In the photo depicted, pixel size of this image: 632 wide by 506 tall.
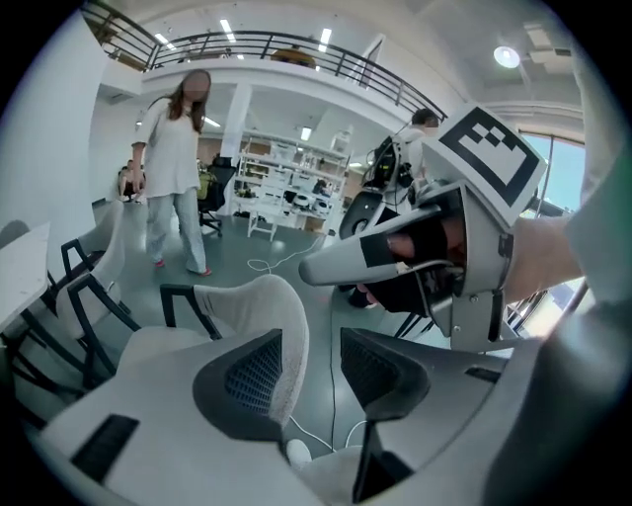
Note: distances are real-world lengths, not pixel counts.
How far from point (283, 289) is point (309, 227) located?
2950 mm

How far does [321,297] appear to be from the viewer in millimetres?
1463

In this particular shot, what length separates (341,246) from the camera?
10.2 cm

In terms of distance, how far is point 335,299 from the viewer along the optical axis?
1488 millimetres

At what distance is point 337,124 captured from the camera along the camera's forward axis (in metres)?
2.599

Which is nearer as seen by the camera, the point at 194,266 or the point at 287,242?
the point at 194,266

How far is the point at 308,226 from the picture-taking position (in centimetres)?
312.4

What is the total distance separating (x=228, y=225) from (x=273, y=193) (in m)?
0.899

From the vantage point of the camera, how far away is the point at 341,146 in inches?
90.13

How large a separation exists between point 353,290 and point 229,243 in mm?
1649

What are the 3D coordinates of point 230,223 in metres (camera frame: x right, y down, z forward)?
(-1.412, -0.525, 2.295)

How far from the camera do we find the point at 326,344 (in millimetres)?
1030

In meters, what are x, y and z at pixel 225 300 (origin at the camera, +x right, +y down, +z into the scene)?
(-0.246, 0.126, 0.369)

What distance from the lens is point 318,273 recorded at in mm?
114

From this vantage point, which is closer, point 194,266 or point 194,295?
point 194,295

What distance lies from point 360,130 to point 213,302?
147.05 inches

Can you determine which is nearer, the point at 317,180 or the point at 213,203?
the point at 213,203

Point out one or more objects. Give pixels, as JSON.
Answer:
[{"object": "person", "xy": [173, 169]}]
